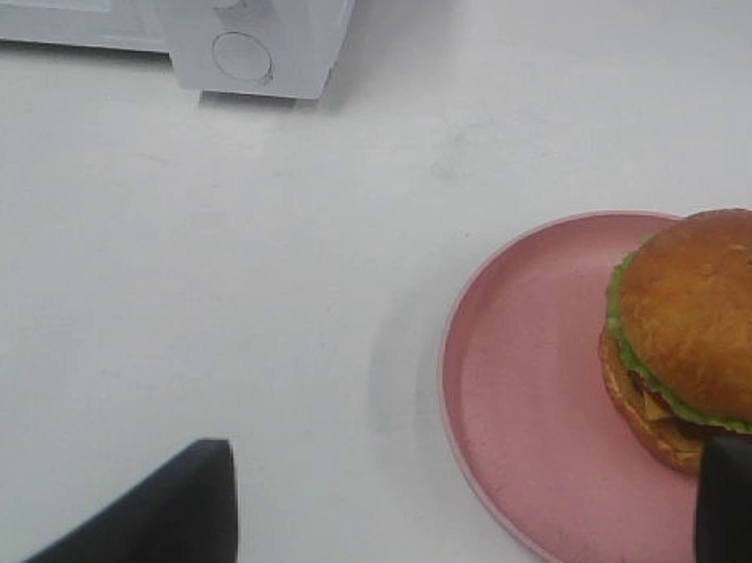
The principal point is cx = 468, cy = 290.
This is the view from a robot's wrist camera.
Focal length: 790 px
**Question:** With the camera at the origin and axes x right, y down, z forward, what are the coordinates of the round button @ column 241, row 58 in centimeters?
**Answer:** -13.9, -14.0, 49.2

**Question:** Along the camera axes (x right, y down, z forward), how far is the burger from the camera in each direction? Give signed values in centimeters.
**Answer:** 10.6, 2.0, 32.2

